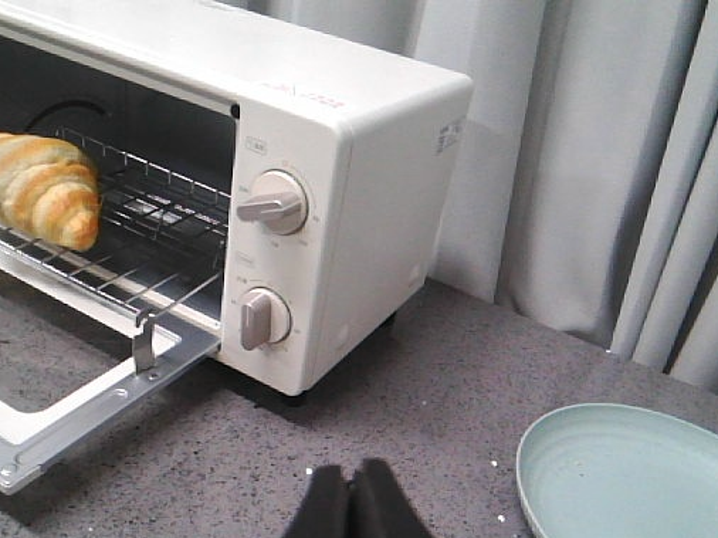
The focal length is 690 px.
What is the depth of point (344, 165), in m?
0.386
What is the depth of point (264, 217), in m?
0.393
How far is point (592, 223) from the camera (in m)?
0.624
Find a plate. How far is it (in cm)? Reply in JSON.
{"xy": [678, 533], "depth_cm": 44.4}
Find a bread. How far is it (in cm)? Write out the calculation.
Pixel: (31, 183)
Edges: (17, 227), (46, 139)
Apparent size = √((46 − 17)² + (227 − 139)²) = 93 px
Actual size ≈ 6.5 cm
Distance = focal length × actual size / apparent size = 690 × 6.5 / 93 = 48.2 cm
